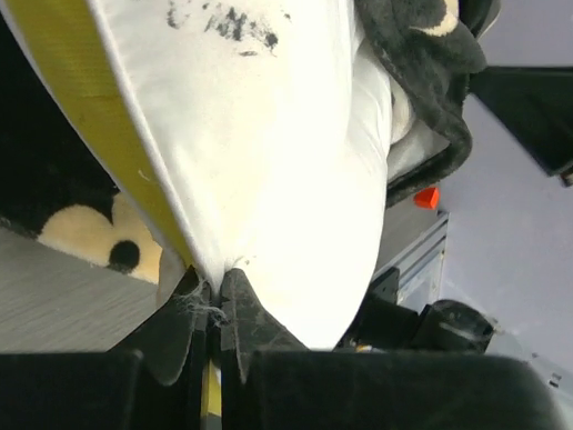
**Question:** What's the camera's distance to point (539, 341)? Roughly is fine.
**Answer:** about 85 cm

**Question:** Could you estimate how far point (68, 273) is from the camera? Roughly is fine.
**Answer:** about 27 cm

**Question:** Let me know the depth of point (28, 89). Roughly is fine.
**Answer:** about 21 cm

